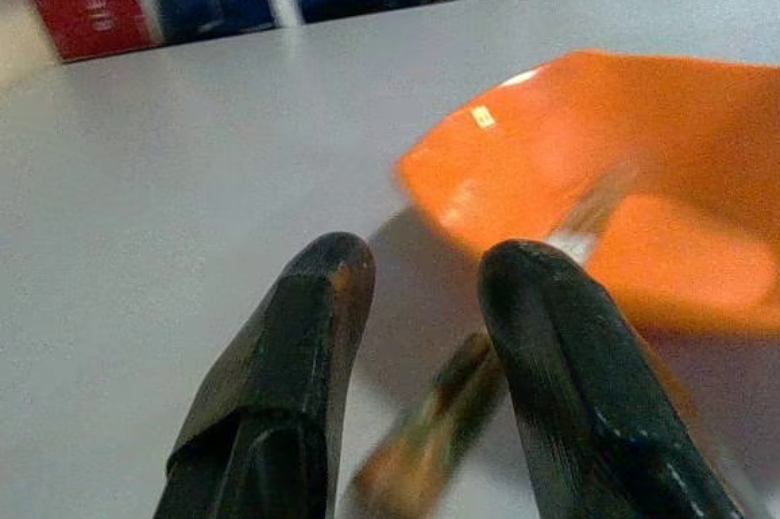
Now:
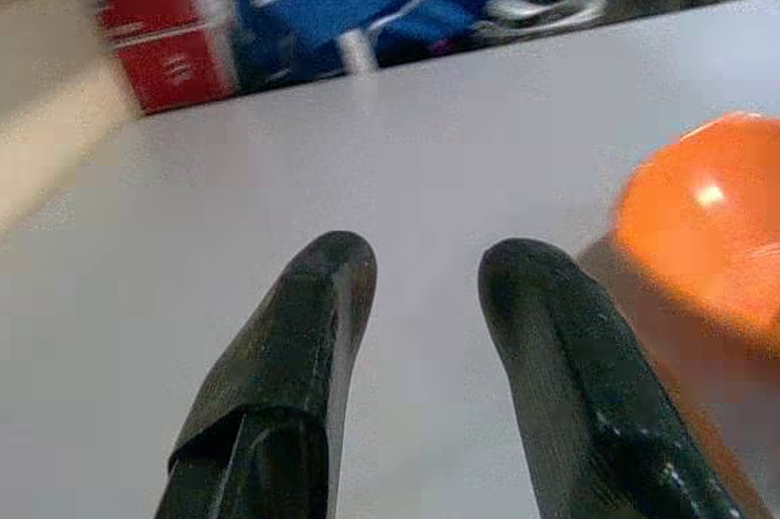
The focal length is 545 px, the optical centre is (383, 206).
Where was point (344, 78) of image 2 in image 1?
[272, 32]
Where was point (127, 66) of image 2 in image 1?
[42, 10]
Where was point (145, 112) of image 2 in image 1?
[63, 59]
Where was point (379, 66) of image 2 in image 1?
[309, 21]
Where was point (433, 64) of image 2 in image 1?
[361, 20]
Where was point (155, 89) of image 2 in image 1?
[74, 35]
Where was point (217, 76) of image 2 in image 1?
[142, 25]
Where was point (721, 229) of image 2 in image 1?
[551, 178]
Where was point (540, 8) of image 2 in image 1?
out of view
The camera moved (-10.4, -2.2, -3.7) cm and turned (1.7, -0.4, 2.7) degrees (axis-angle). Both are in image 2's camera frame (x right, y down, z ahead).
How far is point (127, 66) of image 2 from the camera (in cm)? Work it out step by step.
Match in image 1: (42, 10)
Lens distortion: small
Without the rotation = (42, 10) rotated by (-1.7, 0.4, -2.7) degrees = (42, 45)
Parallax in x = 42 - 127 = -85 px
Pixels from centre = 42 - 383 = -341 px
Depth = (focal length * move right - pixels from centre * move ahead) / parallax = (545 * (-10.4) - (-341) * (-3.7)) / (-85) = (-5668 - 1261.7) / (-85) = -6929.7 / (-85) = 81.5 cm
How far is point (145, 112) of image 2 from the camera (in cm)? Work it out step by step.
Match in image 1: (63, 59)
Lens distortion: small
Without the rotation = (63, 59) rotated by (-1.7, 0.4, -2.7) degrees = (64, 92)
Parallax in x = 64 - 145 = -81 px
Pixels from centre = 64 - 383 = -319 px
Depth = (focal length * move right - pixels from centre * move ahead) / parallax = (545 * (-10.4) - (-319) * (-3.7)) / (-81) = (-5668 - 1180.3) / (-81) = -6848.3 / (-81) = 84.5 cm
